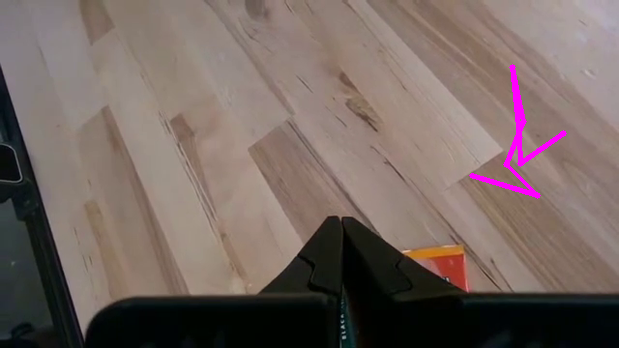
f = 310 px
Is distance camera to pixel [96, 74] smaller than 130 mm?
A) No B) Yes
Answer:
A
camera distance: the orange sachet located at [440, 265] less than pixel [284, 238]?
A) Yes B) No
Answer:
A
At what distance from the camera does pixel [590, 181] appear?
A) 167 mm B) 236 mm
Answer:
A
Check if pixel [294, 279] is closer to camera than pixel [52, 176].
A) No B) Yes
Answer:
B
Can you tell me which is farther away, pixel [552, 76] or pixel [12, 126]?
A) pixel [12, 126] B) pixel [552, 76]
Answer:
A
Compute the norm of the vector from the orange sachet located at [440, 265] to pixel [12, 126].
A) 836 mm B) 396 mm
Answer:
B
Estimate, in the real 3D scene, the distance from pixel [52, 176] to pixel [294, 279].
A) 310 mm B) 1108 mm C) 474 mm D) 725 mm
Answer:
A
